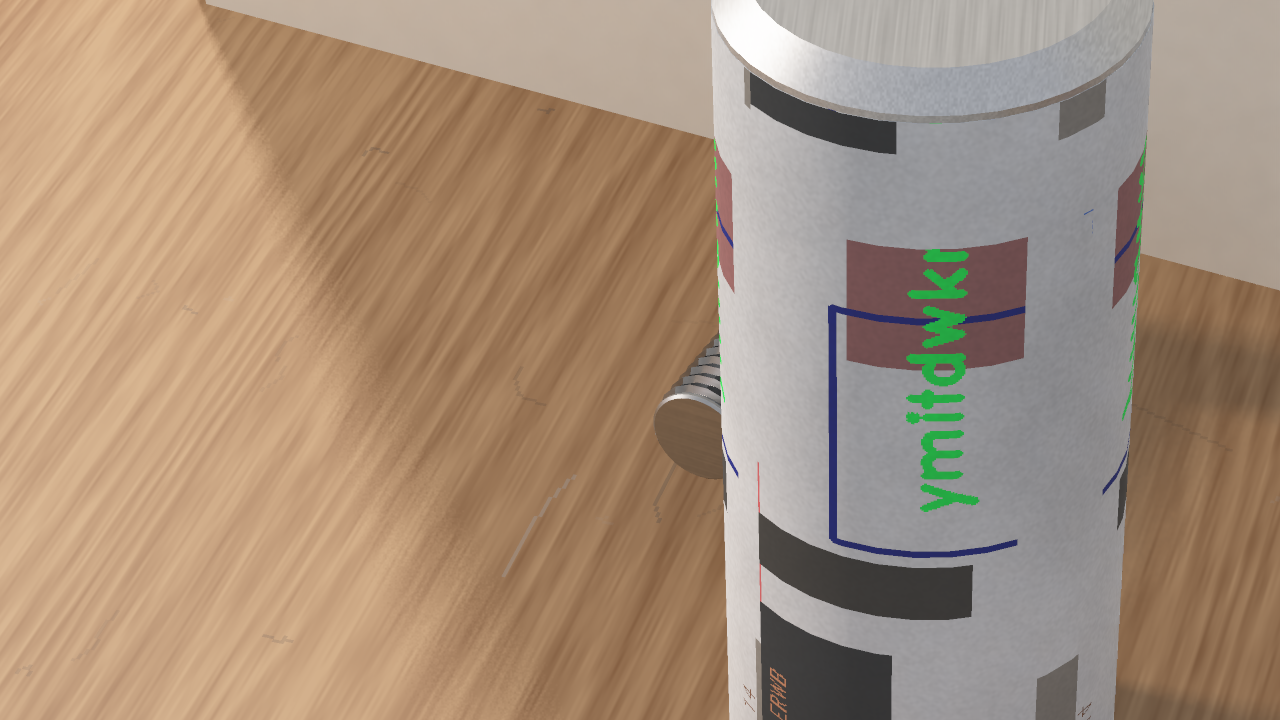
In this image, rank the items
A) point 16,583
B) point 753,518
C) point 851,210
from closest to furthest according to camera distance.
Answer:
1. point 851,210
2. point 753,518
3. point 16,583

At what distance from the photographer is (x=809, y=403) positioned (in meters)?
0.48

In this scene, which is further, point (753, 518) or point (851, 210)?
point (753, 518)

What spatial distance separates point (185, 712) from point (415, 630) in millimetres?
36

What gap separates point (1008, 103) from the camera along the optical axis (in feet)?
1.47

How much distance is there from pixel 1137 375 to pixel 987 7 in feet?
0.56

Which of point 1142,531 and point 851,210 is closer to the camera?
point 851,210

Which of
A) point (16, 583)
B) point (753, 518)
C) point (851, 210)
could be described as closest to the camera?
point (851, 210)

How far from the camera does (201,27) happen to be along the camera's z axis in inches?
27.76

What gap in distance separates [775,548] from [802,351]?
35 millimetres

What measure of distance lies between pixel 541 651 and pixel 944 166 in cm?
14.5

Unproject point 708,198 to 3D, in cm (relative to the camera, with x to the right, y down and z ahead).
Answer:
(1.2, -2.7, 65.8)

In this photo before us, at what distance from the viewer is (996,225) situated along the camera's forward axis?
1.497 ft

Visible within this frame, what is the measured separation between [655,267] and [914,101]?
19.9 centimetres

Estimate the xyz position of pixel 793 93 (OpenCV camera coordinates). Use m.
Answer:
(0.018, -0.031, 0.452)

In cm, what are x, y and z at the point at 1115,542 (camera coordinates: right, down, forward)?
(6.2, 2.4, 50.6)

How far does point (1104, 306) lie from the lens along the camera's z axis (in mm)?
475

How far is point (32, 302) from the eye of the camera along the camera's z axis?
25.24 inches

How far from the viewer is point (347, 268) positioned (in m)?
0.65

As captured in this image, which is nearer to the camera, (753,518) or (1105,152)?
(1105,152)

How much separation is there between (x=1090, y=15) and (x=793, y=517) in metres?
0.08

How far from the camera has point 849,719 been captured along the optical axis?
0.51 metres

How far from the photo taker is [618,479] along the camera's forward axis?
0.60m
